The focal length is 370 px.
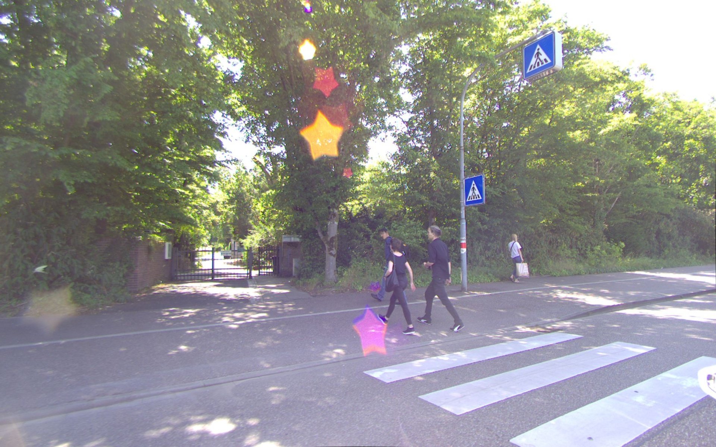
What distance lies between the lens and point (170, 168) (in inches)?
376

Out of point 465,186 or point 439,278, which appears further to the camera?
point 465,186

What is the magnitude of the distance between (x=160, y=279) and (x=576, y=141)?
17.2 metres

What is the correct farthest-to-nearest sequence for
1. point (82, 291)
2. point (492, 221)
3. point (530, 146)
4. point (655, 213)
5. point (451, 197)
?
point (655, 213)
point (530, 146)
point (492, 221)
point (451, 197)
point (82, 291)

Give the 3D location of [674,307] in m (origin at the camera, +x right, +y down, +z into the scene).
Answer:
(7.14, 1.78, 8.35)

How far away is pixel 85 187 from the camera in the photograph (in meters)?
8.38

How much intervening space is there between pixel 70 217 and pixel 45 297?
1786mm

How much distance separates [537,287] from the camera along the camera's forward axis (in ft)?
35.1

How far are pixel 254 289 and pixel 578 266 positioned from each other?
13.7 meters

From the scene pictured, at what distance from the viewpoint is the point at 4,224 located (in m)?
7.22

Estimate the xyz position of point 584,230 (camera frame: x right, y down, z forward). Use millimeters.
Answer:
(11697, 212, 19166)

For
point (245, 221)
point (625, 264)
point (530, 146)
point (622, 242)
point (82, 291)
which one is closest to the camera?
point (82, 291)

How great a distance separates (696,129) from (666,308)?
81.3ft

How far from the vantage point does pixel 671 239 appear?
24.1m

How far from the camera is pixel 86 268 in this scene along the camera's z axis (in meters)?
8.35

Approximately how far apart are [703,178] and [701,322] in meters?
26.4

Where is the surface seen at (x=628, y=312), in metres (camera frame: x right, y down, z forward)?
(5.71, 1.78, 7.83)

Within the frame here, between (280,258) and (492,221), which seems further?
(280,258)

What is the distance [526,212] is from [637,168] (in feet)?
48.9

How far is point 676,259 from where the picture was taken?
70.7 feet

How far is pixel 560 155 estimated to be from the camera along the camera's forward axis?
1827 cm

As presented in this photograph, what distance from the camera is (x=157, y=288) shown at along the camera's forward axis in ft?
33.1

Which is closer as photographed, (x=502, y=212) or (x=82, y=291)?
(x=82, y=291)
